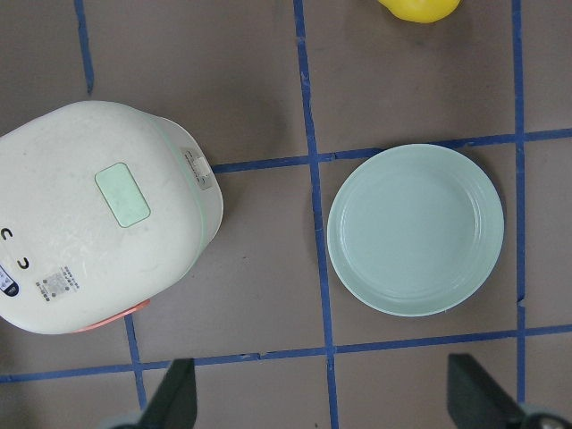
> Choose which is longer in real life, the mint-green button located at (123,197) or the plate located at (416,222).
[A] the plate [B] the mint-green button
[A] the plate
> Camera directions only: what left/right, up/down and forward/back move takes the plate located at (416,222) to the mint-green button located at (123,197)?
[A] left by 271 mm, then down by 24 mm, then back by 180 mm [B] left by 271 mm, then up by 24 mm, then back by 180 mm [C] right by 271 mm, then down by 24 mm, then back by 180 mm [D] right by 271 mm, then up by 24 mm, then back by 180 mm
[B] left by 271 mm, then up by 24 mm, then back by 180 mm
